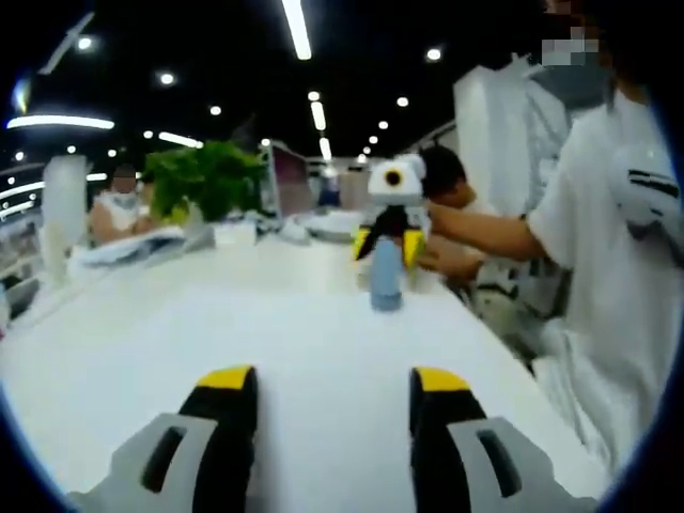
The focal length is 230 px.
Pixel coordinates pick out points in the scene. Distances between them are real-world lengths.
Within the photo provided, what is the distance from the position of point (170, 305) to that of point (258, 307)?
0.106 metres

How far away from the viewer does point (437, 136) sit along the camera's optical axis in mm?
4204

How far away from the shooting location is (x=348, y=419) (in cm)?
9.5

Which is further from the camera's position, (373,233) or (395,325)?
(373,233)

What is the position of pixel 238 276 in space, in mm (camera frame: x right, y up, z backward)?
(-139, -14, -292)

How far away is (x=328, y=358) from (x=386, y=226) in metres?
0.219

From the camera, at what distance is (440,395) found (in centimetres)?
7.8

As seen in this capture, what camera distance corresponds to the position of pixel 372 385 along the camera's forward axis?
0.389ft

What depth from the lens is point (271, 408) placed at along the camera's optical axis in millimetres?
99

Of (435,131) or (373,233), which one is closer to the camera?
(373,233)

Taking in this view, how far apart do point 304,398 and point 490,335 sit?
0.154m

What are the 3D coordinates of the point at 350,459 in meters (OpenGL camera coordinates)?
(0.004, -0.083, -0.072)

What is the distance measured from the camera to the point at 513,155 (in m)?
1.660

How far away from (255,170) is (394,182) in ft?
1.310

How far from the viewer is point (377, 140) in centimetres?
541.0

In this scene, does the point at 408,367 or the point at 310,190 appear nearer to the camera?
the point at 408,367

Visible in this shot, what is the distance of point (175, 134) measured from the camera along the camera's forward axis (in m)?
3.383
